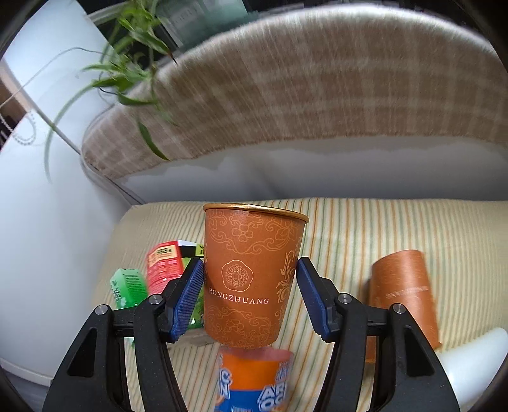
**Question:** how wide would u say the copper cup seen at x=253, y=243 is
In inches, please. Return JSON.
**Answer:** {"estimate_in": 2.0}

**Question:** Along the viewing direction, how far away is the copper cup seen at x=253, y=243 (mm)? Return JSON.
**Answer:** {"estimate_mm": 96}

